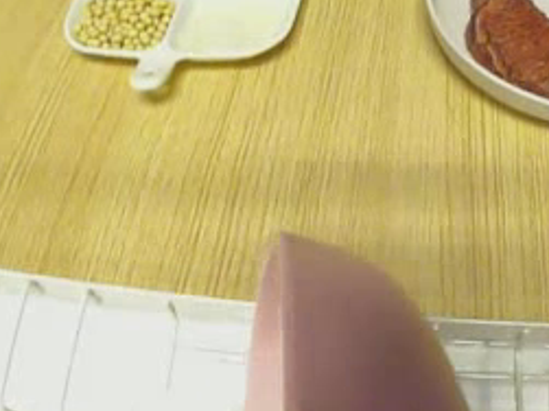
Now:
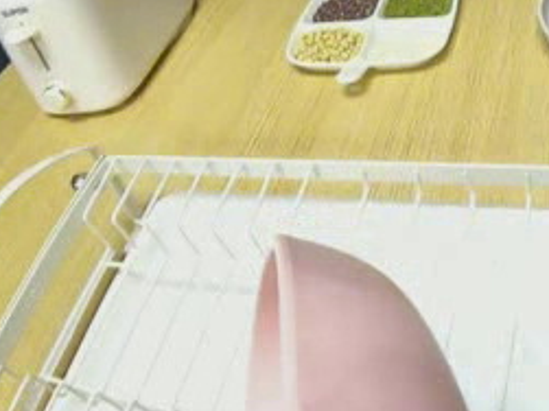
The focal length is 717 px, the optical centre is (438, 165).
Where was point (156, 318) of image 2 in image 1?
out of view
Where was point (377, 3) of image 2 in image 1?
out of view
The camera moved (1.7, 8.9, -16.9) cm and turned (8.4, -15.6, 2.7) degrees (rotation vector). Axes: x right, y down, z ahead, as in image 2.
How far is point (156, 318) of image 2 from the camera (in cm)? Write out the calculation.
In image 1: out of view, so can't triangulate
Depth by eye ~ 41.9 cm
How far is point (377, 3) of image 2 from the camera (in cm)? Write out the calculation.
In image 1: out of view, so can't triangulate
Depth by eye ~ 66.4 cm
